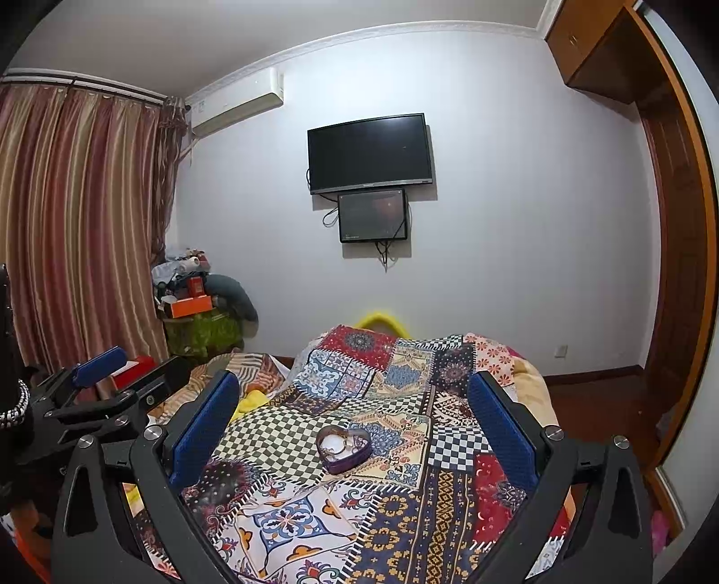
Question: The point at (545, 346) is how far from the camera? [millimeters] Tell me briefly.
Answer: The depth of the point at (545, 346) is 1449 mm.

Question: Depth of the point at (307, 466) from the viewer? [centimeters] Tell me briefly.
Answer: The camera is separated from the point at (307, 466) by 43.3 cm.

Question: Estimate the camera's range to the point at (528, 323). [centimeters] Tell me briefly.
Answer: The estimated depth of the point at (528, 323) from the camera is 146.1 cm.

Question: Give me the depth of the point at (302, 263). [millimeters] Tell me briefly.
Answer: Relative to the camera, the point at (302, 263) sits at a depth of 1799 mm.

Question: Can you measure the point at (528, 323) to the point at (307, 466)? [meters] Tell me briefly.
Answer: The straight-line distance between the point at (528, 323) and the point at (307, 466) is 1.570 m.

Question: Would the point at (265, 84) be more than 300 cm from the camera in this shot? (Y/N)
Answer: N

